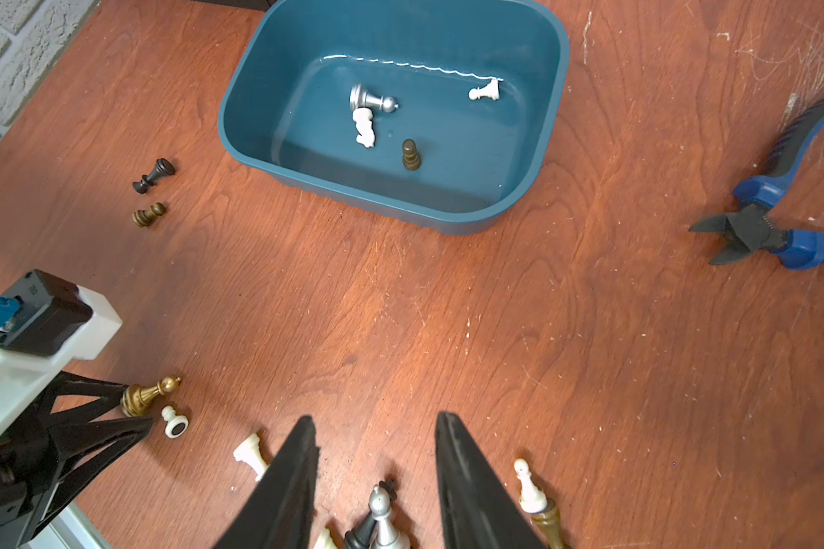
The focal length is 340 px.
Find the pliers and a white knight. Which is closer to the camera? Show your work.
Pliers: pixel (752, 225), depth ≈ 20.6 cm
White knight: pixel (363, 127), depth ≈ 29.7 cm
Depths: 20.6 < 29.7
Closer: pliers
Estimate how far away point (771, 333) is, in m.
0.205
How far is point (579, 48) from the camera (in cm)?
28.6
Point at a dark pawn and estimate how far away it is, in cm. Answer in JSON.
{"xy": [410, 154], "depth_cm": 26.8}
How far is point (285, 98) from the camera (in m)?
0.328
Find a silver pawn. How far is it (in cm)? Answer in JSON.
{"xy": [370, 98], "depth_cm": 30.1}
